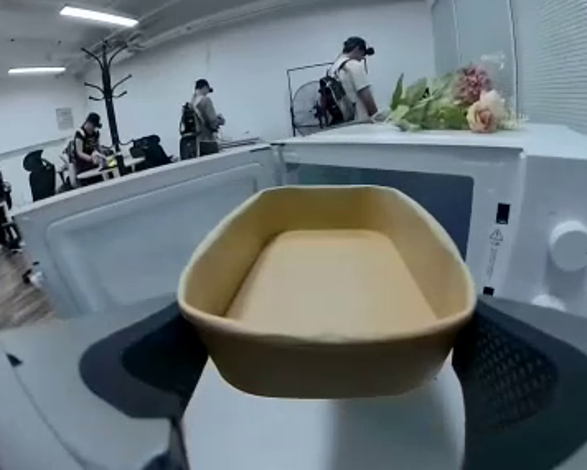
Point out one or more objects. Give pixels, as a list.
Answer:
- tan tub (330, 282)
- round knob (569, 244)

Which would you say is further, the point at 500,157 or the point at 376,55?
the point at 376,55

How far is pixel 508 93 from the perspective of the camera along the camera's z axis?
119.8 cm

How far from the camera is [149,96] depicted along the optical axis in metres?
4.980

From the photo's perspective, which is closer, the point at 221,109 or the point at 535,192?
the point at 535,192

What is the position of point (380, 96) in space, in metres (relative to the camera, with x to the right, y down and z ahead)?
(1.398, -2.240, 3.483)

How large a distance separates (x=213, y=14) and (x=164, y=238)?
16.550 ft

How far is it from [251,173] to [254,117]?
4594mm

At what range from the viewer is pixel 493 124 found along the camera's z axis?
0.825ft

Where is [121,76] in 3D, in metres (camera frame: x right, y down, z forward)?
(-4.627, -3.794, 5.039)

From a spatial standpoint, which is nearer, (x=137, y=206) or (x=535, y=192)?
(x=535, y=192)

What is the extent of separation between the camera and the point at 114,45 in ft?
13.052

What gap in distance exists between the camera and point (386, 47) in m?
3.054

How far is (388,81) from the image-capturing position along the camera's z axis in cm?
331.9

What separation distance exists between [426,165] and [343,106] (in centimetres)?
221.6

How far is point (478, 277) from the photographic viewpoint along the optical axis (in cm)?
26.7

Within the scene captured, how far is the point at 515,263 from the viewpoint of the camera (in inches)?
8.12

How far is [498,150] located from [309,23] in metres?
4.612
